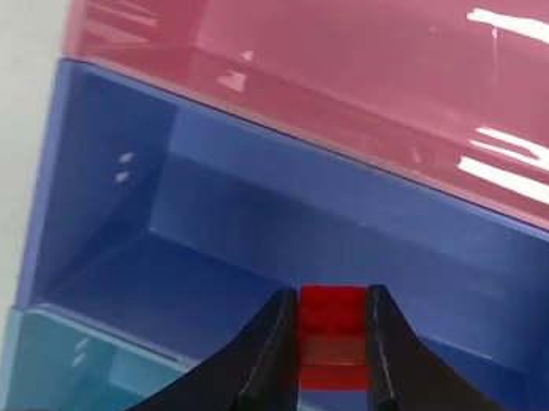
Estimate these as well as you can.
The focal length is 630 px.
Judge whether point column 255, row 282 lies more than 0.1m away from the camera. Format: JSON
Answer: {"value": true}
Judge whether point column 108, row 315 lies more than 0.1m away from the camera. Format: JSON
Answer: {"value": true}
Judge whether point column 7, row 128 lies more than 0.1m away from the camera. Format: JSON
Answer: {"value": true}
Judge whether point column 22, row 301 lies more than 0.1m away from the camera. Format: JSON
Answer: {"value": true}
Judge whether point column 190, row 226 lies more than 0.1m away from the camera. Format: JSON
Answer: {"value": true}
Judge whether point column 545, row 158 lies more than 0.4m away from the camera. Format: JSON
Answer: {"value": false}
